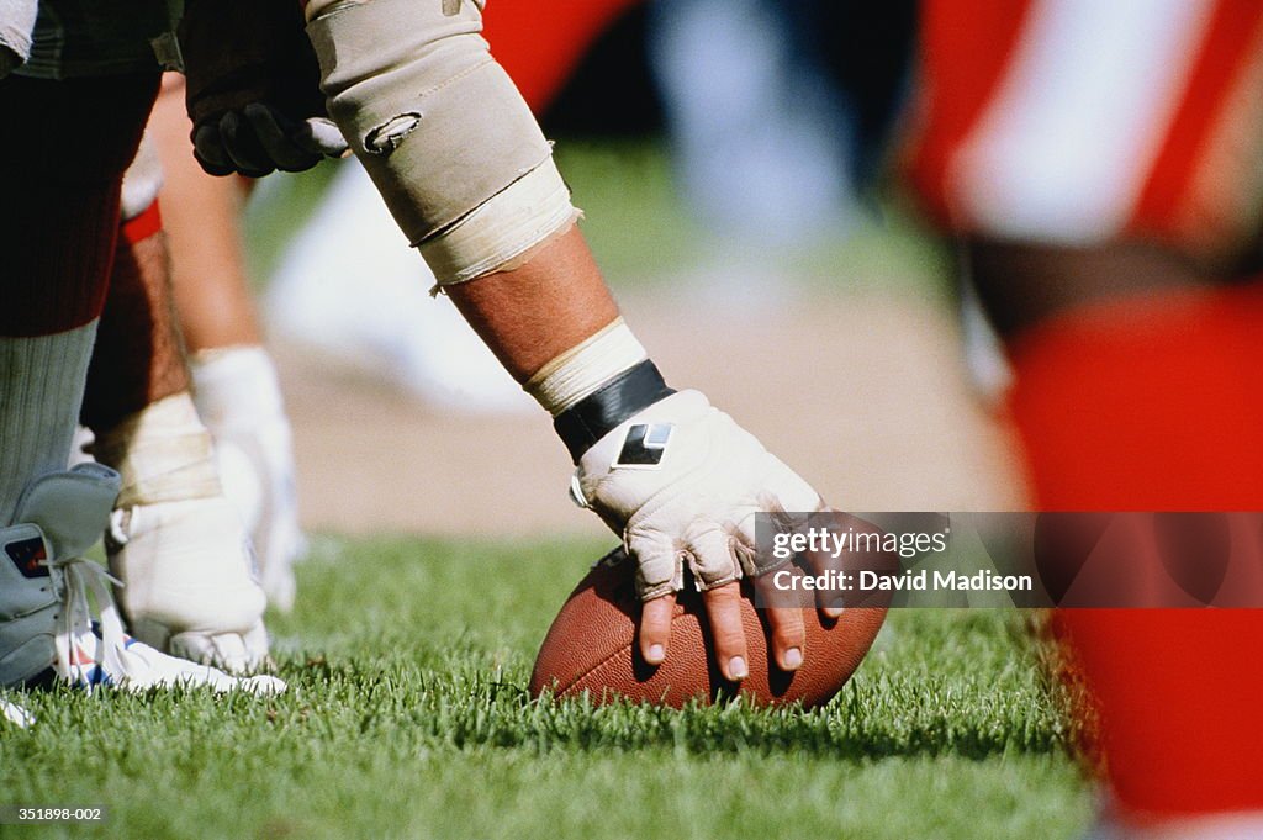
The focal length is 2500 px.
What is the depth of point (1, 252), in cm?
213.1
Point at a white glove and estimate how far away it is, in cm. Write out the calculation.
Position in the image: (686, 491)
Opposite edges: (580, 459), (818, 510)
Apparent size = sqrt((818 - 580)^2 + (510 - 459)^2) = 243 px
Actual size: about 18.1 cm
Distance from the camera = focal length * actual size / apparent size = 2500 * 18.1 / 243 = 186.2 cm
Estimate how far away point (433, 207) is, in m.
1.810
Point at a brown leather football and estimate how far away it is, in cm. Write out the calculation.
Position in the image: (690, 660)
Opposite edges: (543, 642), (861, 658)
Apparent size = sqrt((861 - 543)^2 + (658 - 642)^2) = 318 px
Actual size: about 24.7 cm
Distance from the camera = focal length * actual size / apparent size = 2500 * 24.7 / 318 = 194.2 cm
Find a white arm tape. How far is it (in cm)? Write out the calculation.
Position in the image: (586, 368)
Opposite edges: (535, 400), (635, 337)
Apparent size = sqrt((635 - 535)^2 + (400 - 337)^2) = 118 px
Actual size: about 8.7 cm
Distance from the camera = focal length * actual size / apparent size = 2500 * 8.7 / 118 = 184.3 cm
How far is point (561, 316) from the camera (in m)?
1.834
